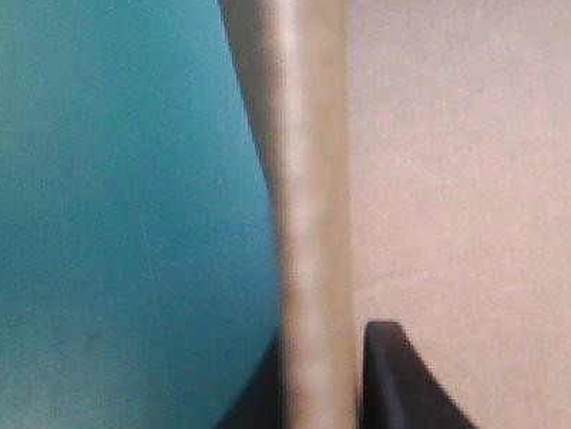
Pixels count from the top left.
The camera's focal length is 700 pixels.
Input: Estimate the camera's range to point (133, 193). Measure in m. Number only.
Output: 0.353
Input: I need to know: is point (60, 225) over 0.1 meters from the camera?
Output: yes
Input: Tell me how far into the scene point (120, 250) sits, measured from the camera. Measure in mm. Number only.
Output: 348
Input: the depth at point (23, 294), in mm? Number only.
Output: 348
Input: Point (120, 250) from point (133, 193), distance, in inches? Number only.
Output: 1.1
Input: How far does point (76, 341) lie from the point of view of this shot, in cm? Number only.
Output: 34.3
